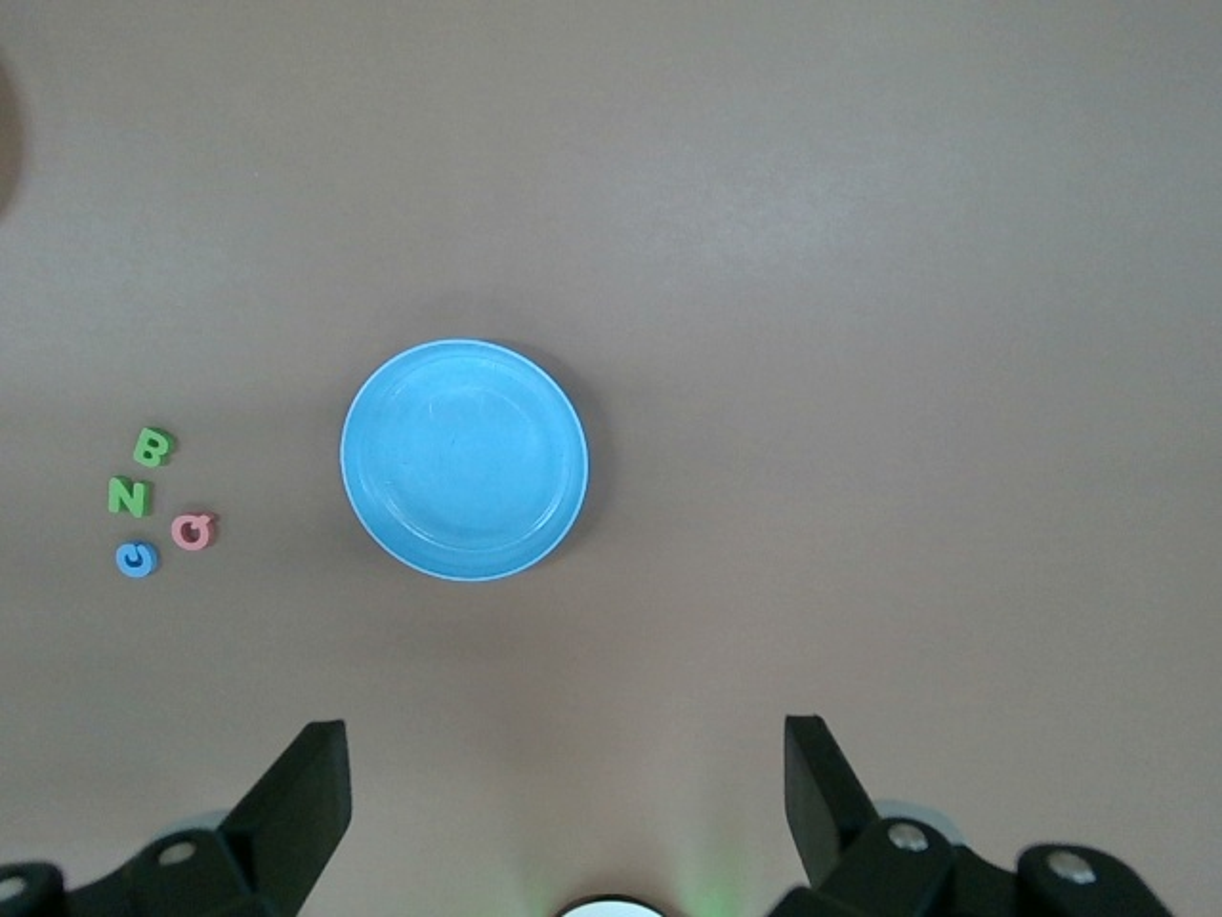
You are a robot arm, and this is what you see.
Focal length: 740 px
Not the length, the width: how wide is the blue plate at pixel (464, 459) in millimetres? Answer: 199 millimeters or so.
